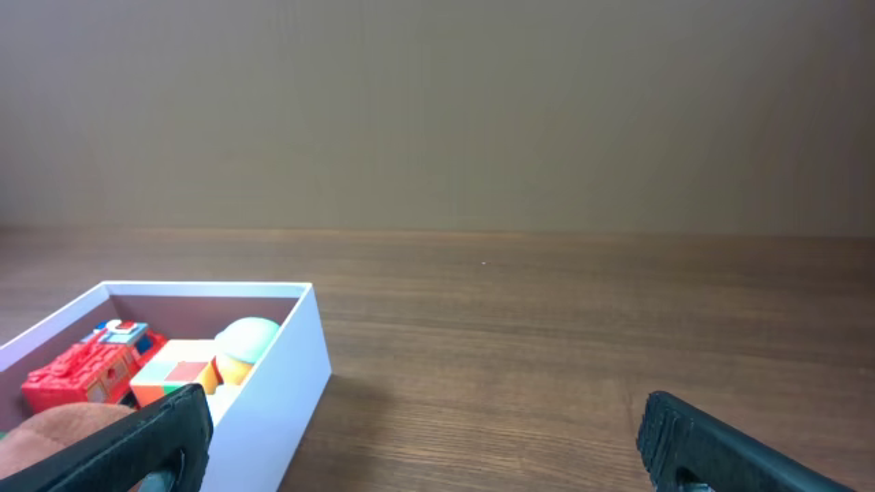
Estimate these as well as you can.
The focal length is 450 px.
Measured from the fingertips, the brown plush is 0.245 meters away.
